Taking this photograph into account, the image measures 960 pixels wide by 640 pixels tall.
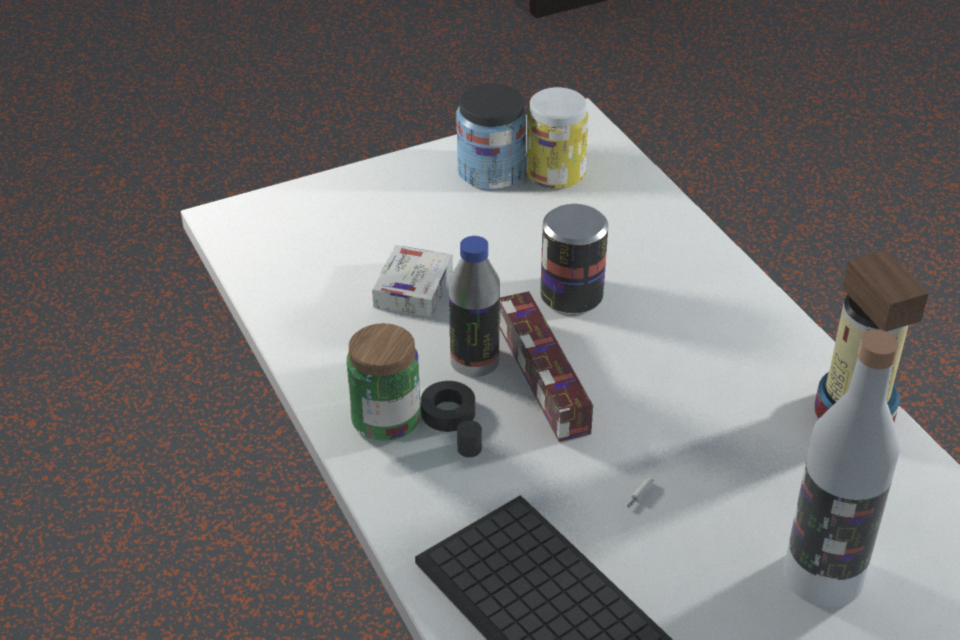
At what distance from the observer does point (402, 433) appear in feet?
5.002

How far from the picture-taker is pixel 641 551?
4.656 feet

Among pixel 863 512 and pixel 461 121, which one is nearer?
pixel 863 512

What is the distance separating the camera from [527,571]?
1381 millimetres

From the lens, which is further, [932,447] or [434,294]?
[434,294]

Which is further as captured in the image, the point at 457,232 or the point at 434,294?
the point at 457,232

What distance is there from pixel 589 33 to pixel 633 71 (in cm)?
19.4

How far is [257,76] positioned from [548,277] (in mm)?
1836

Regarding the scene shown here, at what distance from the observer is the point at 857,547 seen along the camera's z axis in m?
1.314

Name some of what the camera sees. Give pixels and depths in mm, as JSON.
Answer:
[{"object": "block", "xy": [885, 290], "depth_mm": 1416}, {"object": "bottle", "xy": [845, 483], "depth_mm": 1259}]

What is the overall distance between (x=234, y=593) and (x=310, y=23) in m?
1.715

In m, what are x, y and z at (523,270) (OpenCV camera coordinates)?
(0.052, -0.059, 1.745)

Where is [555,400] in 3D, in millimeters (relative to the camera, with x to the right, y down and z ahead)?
(78, 84, 1513)

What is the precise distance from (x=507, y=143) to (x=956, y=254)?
4.443 ft

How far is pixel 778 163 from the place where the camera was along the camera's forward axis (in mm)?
3065

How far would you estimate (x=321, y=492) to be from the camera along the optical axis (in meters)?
2.369

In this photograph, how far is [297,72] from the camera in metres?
3.339

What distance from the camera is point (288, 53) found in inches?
133.92
